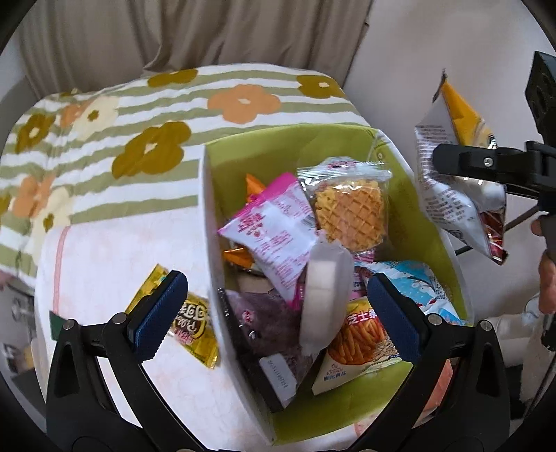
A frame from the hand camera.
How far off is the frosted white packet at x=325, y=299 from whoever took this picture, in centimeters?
16.2 centimeters
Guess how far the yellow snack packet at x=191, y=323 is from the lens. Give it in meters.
0.207 meters
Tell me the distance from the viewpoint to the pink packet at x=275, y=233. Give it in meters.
0.202 meters
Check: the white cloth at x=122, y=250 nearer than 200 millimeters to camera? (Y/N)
N
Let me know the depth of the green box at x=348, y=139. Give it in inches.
11.3 inches
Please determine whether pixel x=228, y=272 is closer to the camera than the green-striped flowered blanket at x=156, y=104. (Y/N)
Y
